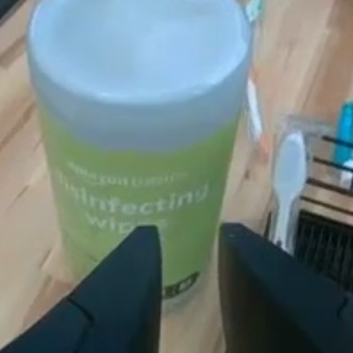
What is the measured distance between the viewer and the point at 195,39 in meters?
0.26

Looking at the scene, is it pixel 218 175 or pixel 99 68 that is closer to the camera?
pixel 99 68

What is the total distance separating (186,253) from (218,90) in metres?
0.13

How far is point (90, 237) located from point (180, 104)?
11.9 cm

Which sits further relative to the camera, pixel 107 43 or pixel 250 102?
pixel 250 102

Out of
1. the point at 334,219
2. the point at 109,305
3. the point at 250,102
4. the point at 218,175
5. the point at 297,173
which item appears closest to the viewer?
the point at 109,305

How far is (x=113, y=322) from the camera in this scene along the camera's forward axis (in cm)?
6.8

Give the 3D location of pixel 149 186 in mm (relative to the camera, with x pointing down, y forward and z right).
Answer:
(4, 279, -14)

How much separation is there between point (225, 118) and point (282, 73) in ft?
1.03

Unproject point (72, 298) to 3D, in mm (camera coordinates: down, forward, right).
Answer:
(15, 74, -13)

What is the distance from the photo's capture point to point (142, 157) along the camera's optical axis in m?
0.26

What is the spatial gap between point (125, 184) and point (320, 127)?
0.960 ft

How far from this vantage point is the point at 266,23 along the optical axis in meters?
0.61

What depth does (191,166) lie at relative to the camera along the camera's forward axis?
0.28 metres

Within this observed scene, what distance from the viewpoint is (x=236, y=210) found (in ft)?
1.51

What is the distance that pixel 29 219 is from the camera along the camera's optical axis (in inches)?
17.58

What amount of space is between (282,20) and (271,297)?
22.61 inches

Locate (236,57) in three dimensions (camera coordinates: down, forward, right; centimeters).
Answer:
(-5.2, 25.5, 2.6)

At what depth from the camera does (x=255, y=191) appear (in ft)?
1.56

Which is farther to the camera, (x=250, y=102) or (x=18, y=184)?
(x=250, y=102)

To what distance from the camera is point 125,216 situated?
0.978ft

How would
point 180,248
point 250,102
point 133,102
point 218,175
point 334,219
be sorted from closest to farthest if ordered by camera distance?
point 133,102 < point 218,175 < point 180,248 < point 334,219 < point 250,102

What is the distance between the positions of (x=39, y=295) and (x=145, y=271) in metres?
0.35
